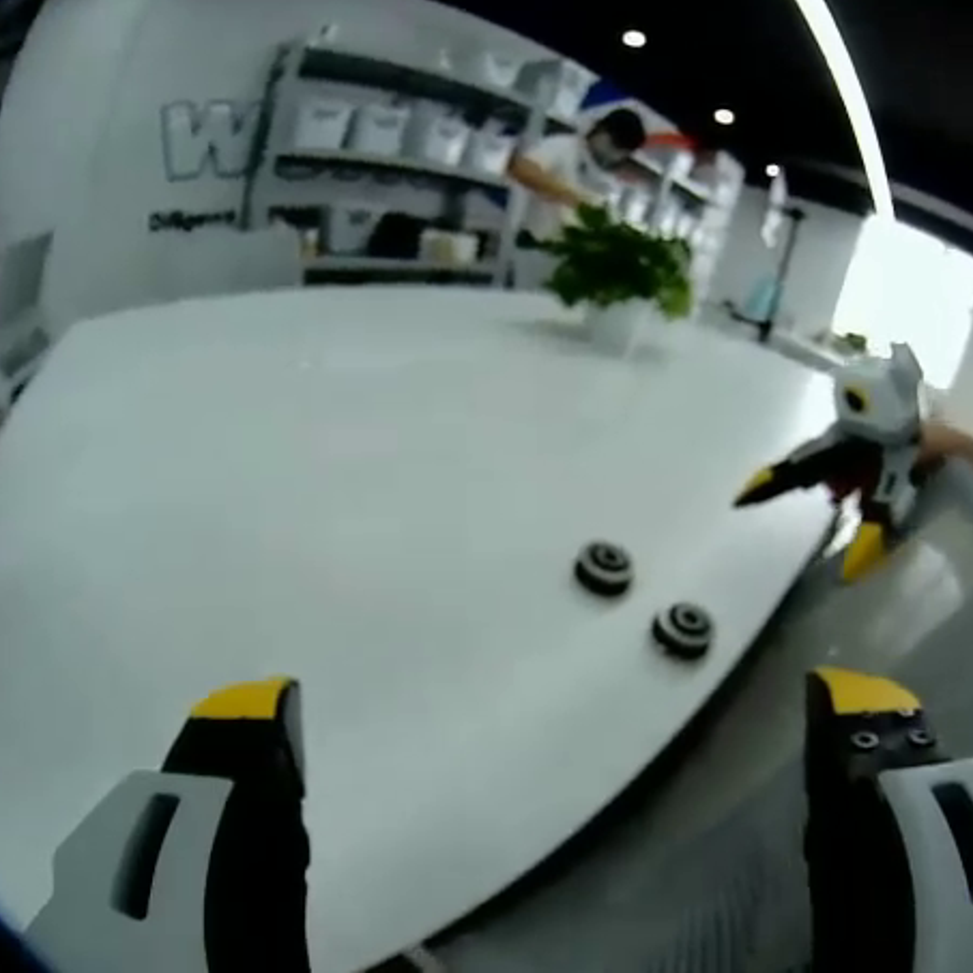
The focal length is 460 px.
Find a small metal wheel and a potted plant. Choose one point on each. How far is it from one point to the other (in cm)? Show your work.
Small metal wheel: pixel (604, 570), depth ~ 30.3 cm
Potted plant: pixel (617, 269), depth ~ 86.4 cm
Offset in the image plane ~ 48.6 cm
Depth offset = 86.4 - 30.3 = 56.1 cm
Distance = sqrt(offset in the image plane**2 + depth offset**2) = sqrt(48.6**2 + 56.1**2) = 74.2 cm
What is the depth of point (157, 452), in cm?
31.7
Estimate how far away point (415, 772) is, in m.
0.17
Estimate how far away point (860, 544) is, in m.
0.28
